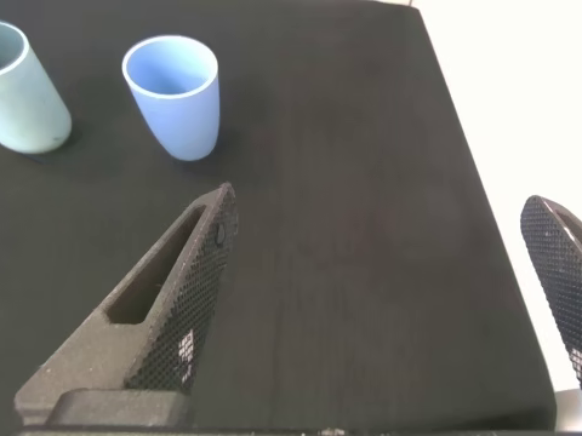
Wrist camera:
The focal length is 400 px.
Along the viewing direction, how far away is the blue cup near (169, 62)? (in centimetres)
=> It's about 37.1 centimetres away.
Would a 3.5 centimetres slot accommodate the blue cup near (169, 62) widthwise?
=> No
